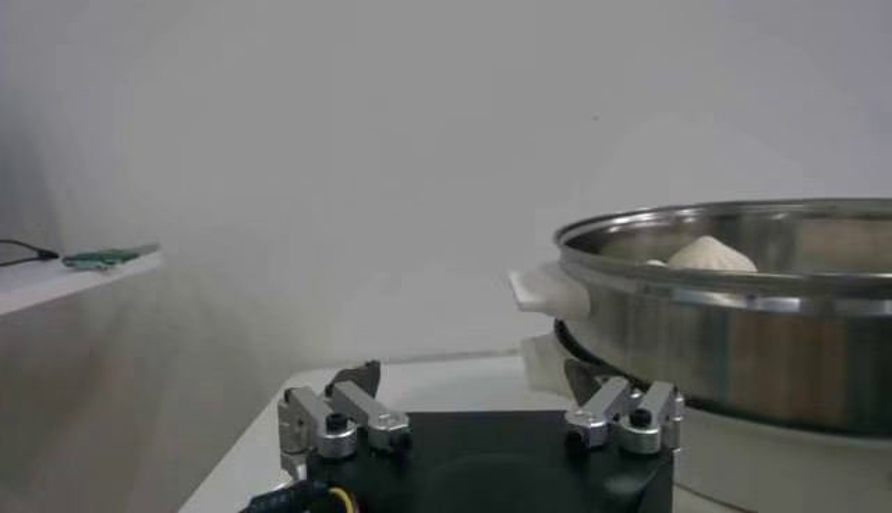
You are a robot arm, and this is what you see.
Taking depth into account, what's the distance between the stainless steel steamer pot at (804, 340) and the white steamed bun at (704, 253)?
Roughly 0.192 meters in a straight line.
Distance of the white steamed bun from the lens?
0.380 meters or so.
